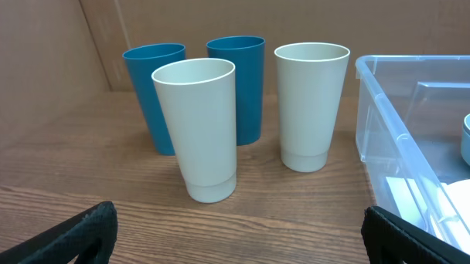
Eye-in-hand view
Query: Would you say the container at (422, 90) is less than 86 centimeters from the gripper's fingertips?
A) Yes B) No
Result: A)
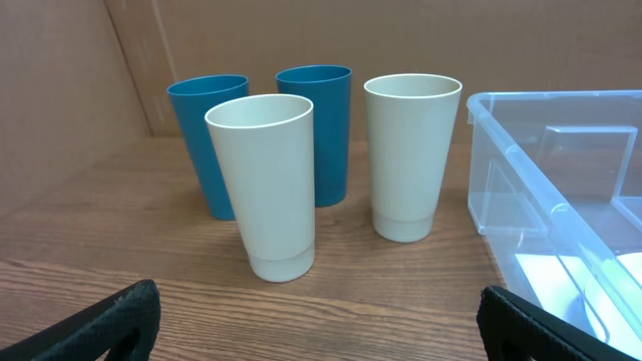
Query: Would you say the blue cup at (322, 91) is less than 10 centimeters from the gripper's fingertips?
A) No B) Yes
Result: A)
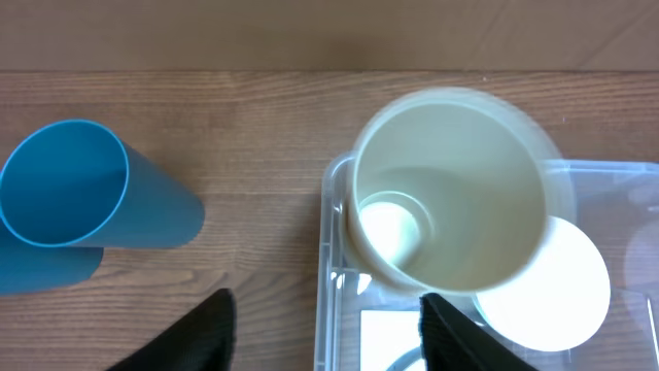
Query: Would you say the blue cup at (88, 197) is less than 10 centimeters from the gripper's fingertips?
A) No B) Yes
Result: A)
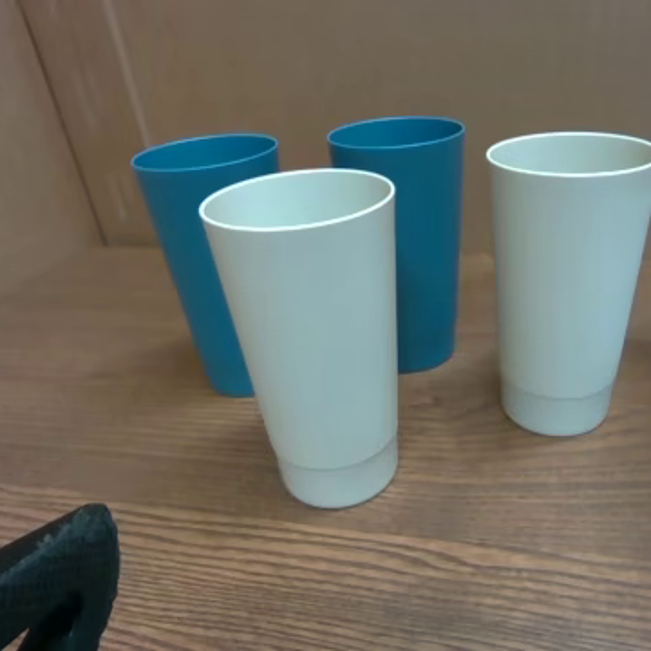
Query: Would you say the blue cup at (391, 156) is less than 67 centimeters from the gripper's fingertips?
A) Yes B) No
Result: A)
